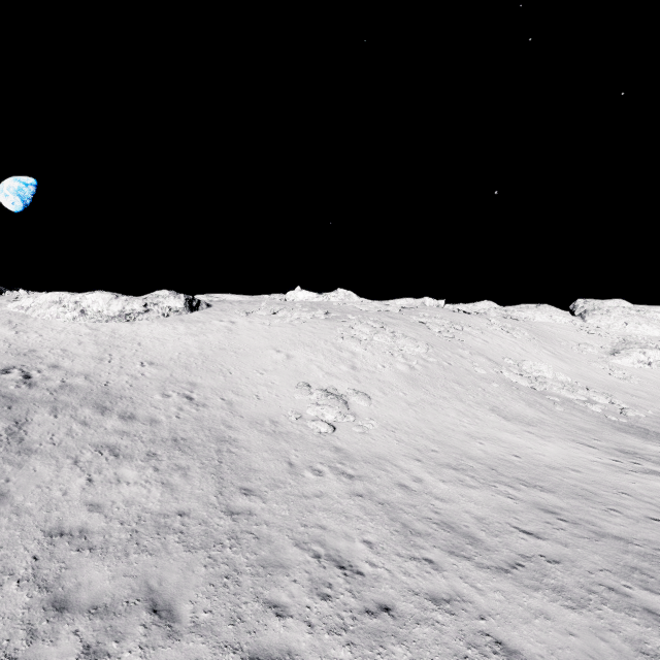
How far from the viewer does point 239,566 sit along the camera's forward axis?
7.80 metres

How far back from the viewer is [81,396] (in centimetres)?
1489

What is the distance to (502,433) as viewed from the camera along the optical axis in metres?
18.0

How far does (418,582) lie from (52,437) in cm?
1268

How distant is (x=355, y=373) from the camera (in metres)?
22.5

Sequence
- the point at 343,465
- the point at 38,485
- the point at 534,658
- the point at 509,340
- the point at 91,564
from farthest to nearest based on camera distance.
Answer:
1. the point at 509,340
2. the point at 343,465
3. the point at 38,485
4. the point at 91,564
5. the point at 534,658

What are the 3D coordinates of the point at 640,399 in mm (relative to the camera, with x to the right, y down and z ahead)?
(27530, 6163, 29219)

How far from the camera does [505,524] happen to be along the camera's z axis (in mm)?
10695

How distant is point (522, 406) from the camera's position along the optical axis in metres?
21.8

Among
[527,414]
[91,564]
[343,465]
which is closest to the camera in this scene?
[91,564]

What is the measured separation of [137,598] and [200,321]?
2516cm

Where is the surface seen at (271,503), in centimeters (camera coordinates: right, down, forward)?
(-181, 540, 1026)

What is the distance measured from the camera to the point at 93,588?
266 inches

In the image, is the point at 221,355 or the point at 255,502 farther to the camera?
the point at 221,355

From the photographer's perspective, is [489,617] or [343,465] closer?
[489,617]

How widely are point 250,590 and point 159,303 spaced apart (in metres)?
27.8

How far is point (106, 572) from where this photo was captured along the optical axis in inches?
281

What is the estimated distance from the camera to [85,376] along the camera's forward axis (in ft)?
55.6

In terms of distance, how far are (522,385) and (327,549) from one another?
73.6 feet

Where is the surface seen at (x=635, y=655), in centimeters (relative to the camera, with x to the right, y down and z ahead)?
(632, 672, 682)

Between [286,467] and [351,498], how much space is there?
2688 mm

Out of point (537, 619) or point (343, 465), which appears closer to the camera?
point (537, 619)

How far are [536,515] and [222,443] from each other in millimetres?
11749
